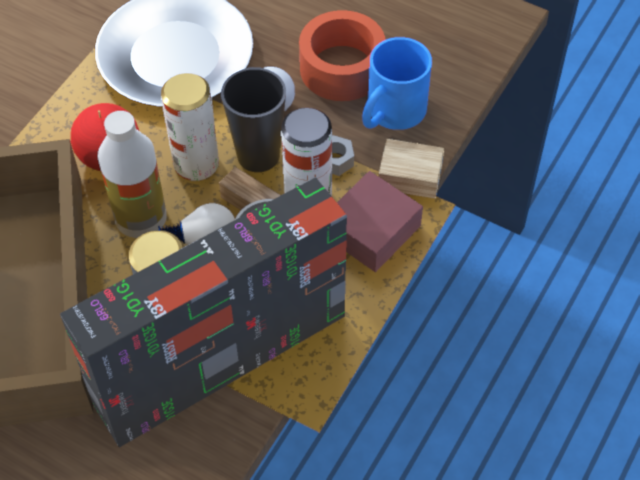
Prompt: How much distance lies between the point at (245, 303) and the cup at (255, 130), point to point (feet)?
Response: Looks like 0.8 feet.

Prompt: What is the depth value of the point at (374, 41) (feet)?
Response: About 4.8 feet.

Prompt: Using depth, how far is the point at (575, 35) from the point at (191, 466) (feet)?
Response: Best guess: 4.7 feet.

